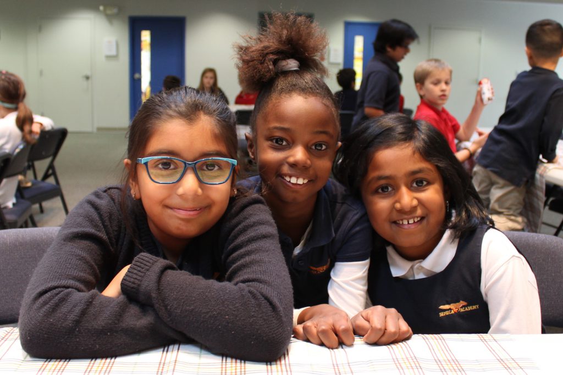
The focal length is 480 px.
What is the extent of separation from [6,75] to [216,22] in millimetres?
6671

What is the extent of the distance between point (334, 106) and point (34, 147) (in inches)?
109

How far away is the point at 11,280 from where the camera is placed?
3.84 feet

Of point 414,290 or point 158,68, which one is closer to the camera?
point 414,290

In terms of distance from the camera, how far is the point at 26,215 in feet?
9.25

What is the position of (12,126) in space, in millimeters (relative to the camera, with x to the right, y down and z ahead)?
(-1796, -411, 3219)

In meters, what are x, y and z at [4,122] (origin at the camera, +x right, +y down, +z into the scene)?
(-1.85, -0.43, 3.21)

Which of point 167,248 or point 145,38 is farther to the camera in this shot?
point 145,38

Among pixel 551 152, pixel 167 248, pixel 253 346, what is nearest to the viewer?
pixel 253 346

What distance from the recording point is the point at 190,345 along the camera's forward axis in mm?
765

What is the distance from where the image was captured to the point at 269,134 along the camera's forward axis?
1.25 metres

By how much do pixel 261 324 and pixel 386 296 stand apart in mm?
581

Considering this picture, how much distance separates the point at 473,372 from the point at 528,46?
2.54 meters

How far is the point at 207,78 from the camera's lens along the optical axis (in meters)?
6.86

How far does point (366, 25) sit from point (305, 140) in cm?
922

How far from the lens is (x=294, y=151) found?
1.21 metres

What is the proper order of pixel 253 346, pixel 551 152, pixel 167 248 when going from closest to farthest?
pixel 253 346, pixel 167 248, pixel 551 152

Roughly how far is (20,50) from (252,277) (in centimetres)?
1035

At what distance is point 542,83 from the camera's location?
250cm

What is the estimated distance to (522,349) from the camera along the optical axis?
75cm

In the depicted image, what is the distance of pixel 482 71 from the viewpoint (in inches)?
394

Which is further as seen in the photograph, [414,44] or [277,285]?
[414,44]

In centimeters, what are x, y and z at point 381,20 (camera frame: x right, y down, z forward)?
(203, -338, 974)
